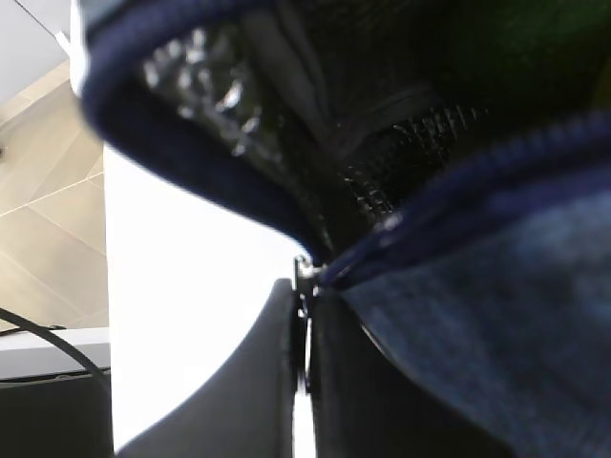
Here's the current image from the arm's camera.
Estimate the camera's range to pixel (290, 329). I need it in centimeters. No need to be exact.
approx. 9 centimetres
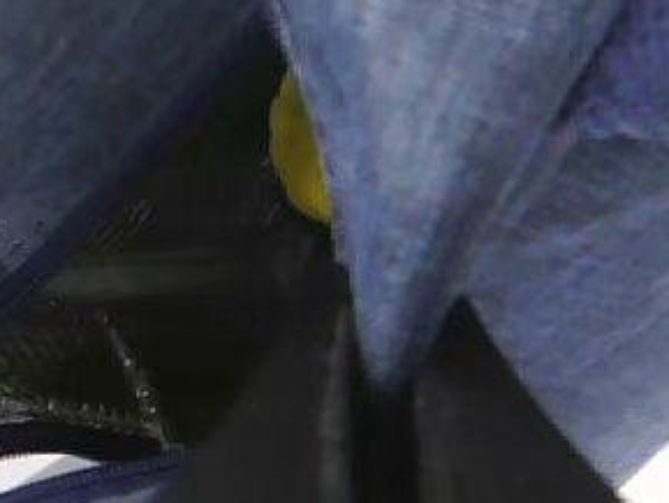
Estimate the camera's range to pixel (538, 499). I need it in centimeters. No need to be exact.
approx. 8 centimetres
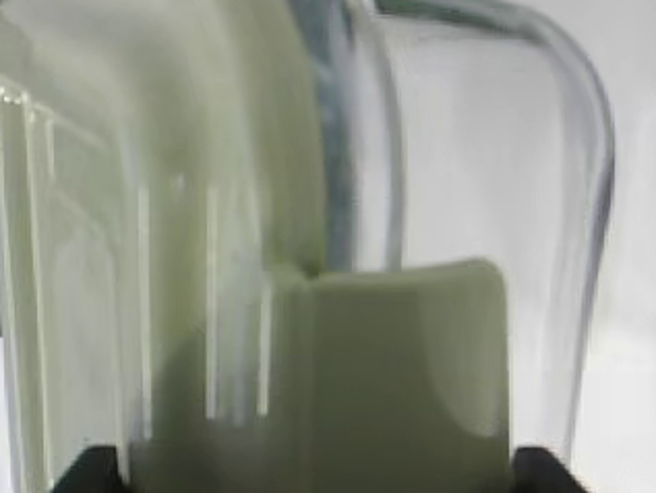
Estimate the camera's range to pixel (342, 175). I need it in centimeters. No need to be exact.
approx. 10 centimetres
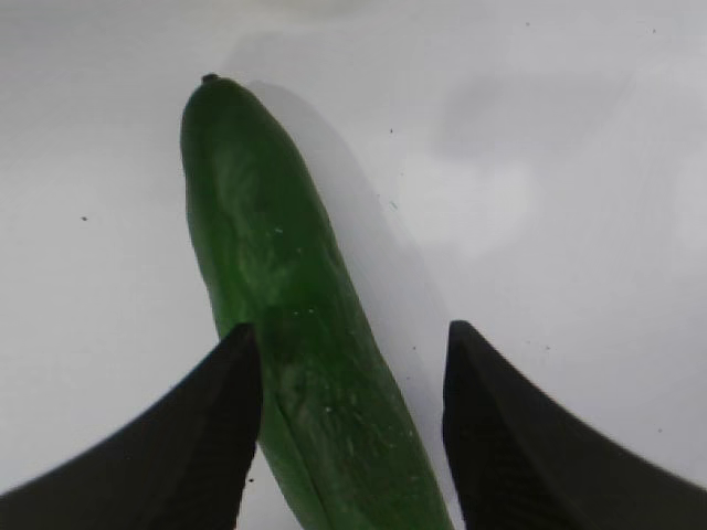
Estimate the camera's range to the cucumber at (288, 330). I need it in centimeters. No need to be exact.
approx. 14 centimetres
